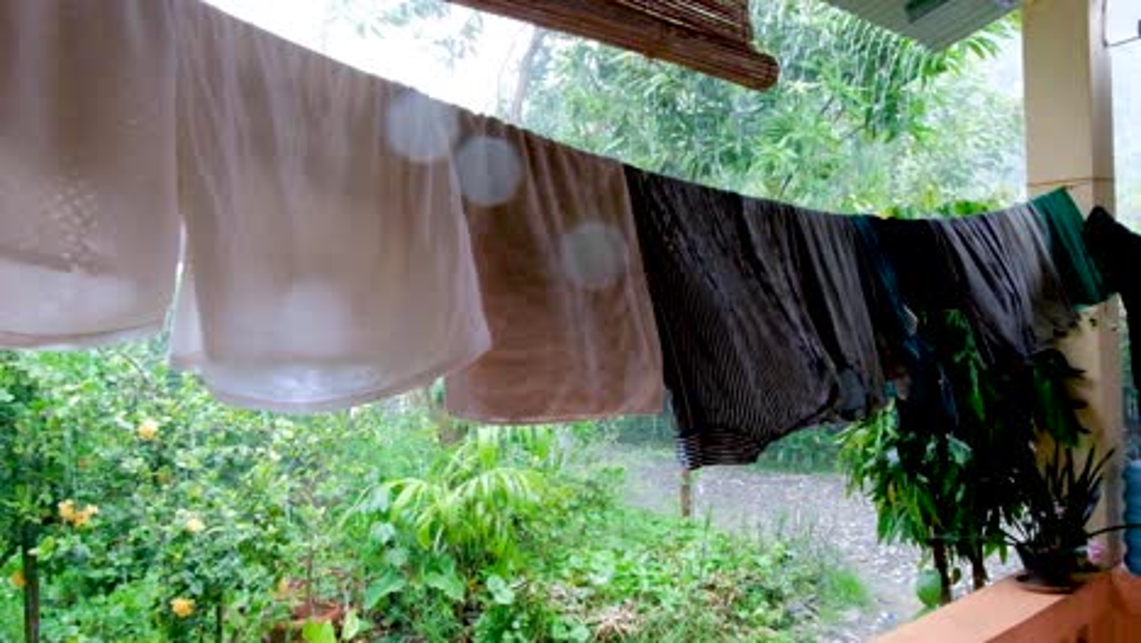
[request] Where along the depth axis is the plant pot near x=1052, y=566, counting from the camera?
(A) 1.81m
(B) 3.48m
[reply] (B)
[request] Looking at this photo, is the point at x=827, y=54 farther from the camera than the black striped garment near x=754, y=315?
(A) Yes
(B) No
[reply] (A)
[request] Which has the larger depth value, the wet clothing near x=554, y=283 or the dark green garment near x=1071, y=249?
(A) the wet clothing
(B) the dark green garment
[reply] (B)
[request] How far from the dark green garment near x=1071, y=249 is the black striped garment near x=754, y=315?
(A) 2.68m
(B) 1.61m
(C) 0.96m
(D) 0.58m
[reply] (B)
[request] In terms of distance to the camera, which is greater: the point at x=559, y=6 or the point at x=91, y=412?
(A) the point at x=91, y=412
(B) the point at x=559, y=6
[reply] (A)
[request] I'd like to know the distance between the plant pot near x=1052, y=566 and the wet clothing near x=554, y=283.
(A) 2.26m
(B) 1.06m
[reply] (A)
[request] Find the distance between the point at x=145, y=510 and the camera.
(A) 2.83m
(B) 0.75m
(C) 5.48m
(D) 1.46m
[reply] (A)
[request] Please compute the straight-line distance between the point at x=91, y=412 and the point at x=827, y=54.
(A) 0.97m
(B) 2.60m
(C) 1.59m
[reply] (B)
